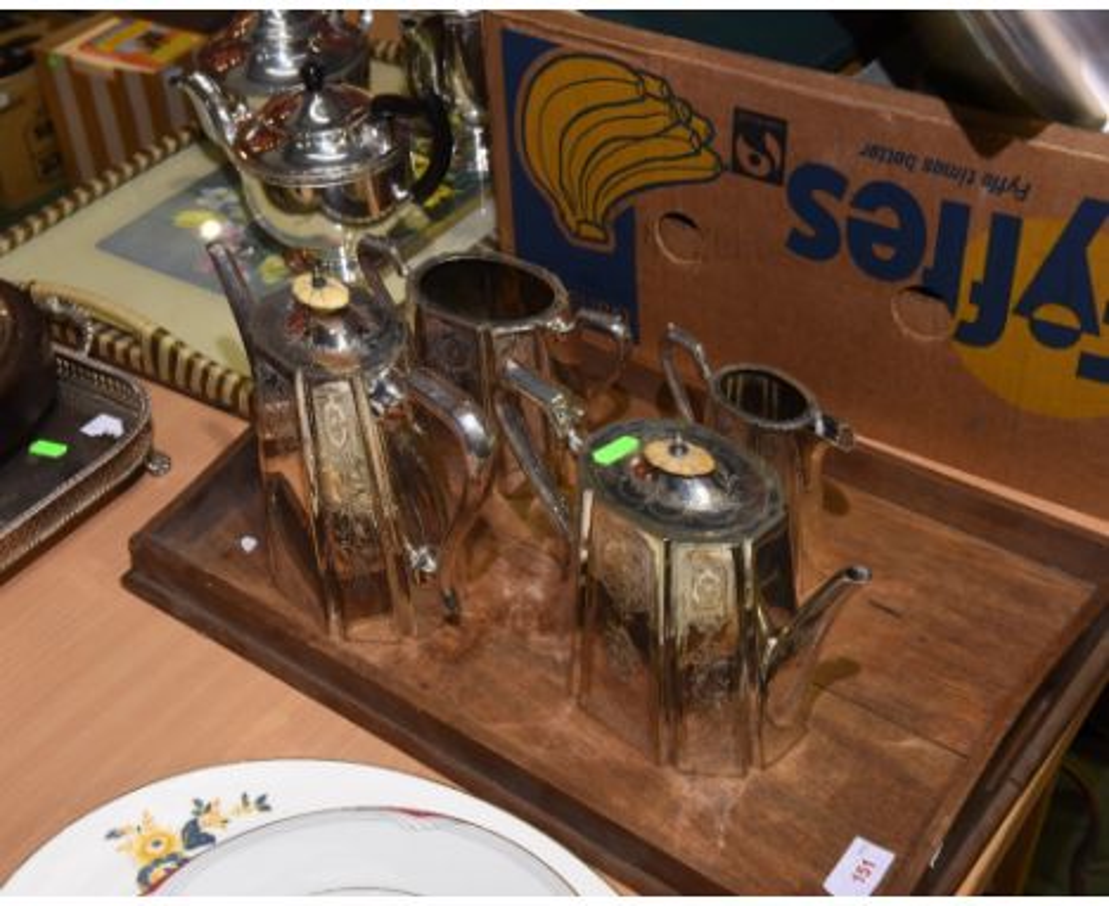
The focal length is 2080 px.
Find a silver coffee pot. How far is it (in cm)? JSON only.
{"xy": [681, 587], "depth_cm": 109.9}
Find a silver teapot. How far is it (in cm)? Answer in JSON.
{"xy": [356, 456], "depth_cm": 119.7}
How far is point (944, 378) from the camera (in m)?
1.332
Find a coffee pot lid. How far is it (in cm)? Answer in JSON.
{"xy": [681, 477], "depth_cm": 110.0}
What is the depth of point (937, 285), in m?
1.293
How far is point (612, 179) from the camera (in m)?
1.391
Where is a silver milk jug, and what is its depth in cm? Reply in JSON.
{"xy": [771, 437], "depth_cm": 122.2}
